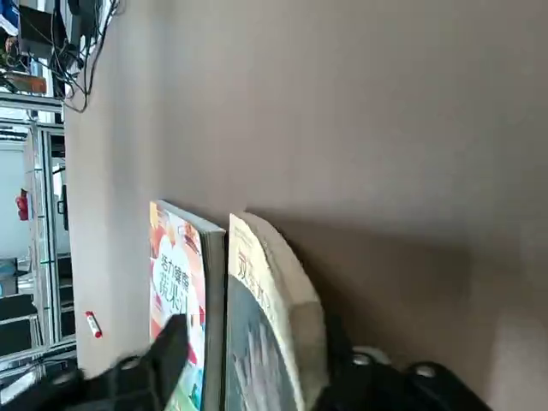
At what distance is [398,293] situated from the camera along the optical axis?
0.529 ft

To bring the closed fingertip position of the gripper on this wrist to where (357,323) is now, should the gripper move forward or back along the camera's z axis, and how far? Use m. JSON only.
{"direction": "forward", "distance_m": 0.026}

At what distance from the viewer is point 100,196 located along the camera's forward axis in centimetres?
73.0

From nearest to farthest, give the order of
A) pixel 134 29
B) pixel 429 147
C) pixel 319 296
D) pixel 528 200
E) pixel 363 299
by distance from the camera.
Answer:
1. pixel 528 200
2. pixel 429 147
3. pixel 363 299
4. pixel 319 296
5. pixel 134 29

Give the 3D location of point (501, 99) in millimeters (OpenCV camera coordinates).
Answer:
(86, -41, 125)

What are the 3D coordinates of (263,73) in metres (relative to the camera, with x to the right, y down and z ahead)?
(-0.009, -0.098, 0.241)

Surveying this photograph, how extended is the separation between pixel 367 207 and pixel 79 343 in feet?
4.15

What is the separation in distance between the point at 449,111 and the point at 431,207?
4.2cm

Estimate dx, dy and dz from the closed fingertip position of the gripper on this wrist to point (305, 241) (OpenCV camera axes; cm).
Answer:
(2.8, -3.2, 5.7)

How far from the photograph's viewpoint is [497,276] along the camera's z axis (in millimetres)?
129

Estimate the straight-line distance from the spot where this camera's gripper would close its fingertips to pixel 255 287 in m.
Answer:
0.04

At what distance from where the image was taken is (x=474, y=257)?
0.14m

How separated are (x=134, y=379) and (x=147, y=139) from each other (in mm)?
412

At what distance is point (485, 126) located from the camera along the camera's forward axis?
12.9 cm

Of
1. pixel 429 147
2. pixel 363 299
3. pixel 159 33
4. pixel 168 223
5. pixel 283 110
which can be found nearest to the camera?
pixel 429 147

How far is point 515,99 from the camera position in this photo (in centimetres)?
12.2

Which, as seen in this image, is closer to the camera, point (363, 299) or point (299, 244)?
point (363, 299)

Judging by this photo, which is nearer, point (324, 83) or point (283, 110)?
point (324, 83)

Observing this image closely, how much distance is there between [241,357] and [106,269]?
0.57 m

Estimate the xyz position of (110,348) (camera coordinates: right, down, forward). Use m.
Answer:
(-0.365, 0.314, 0.728)

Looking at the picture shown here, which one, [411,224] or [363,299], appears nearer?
[411,224]

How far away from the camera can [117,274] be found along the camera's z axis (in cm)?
63.3

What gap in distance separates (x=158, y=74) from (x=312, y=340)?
384 millimetres

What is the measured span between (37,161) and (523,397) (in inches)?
83.66

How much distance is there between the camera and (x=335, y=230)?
0.19 m

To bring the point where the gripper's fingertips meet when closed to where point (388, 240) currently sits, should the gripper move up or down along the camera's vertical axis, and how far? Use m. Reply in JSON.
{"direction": "up", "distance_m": 0.038}

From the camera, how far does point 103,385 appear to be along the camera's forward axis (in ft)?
0.31
